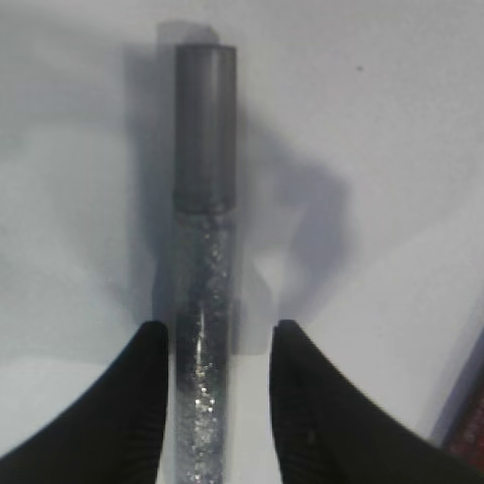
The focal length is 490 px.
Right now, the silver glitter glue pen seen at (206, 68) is 70 mm from the gripper tips.
